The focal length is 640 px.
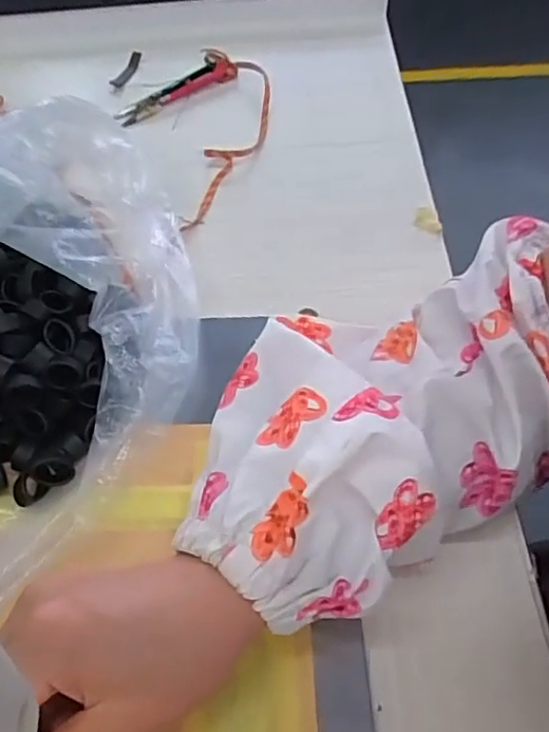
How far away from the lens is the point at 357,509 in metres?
0.238

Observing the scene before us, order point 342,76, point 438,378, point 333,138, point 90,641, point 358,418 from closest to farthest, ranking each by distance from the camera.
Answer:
point 90,641 < point 358,418 < point 438,378 < point 333,138 < point 342,76

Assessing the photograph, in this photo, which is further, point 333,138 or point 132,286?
point 333,138

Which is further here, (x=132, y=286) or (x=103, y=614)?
(x=132, y=286)

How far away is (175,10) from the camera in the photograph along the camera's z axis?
22.25 inches

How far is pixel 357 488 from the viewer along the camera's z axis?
0.238m

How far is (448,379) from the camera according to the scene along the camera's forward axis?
26.4 centimetres

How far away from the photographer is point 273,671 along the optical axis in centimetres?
25.8

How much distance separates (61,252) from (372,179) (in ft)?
0.771

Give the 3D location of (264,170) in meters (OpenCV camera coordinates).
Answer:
(-0.009, -0.139, 0.465)

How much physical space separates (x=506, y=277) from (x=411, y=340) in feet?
0.157

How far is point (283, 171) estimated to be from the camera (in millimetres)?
466

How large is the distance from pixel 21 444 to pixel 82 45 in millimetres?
427

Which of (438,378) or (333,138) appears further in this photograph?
(333,138)

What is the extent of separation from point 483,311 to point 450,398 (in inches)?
1.53

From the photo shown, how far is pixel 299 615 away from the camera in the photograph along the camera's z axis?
0.228 meters

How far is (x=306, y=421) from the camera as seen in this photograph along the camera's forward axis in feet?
0.792

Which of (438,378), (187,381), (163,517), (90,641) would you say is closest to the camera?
(90,641)

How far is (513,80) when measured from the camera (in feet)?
7.343

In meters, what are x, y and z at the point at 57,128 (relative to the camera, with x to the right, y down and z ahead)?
(-0.128, -0.139, 0.369)

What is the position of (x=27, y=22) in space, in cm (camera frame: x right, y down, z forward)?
(-22.0, -30.4, 56.0)

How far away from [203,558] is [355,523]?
0.058 metres

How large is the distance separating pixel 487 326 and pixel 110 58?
0.473 metres
